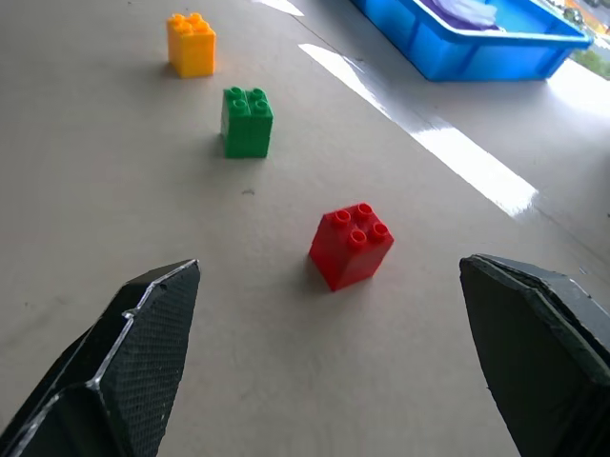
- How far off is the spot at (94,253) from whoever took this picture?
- Approx. 201 mm.
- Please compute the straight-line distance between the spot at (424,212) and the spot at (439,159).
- Approx. 80 mm.
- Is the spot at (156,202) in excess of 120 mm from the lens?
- Yes.
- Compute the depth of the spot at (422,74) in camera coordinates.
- Approx. 444 mm.
